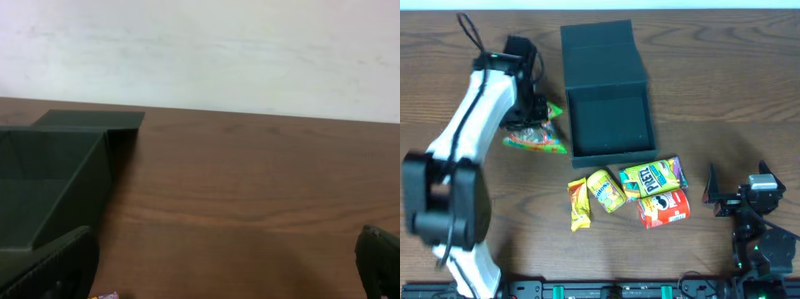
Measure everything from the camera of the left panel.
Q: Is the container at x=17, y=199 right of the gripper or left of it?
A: left
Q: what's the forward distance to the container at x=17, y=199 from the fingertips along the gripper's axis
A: 20.6 cm
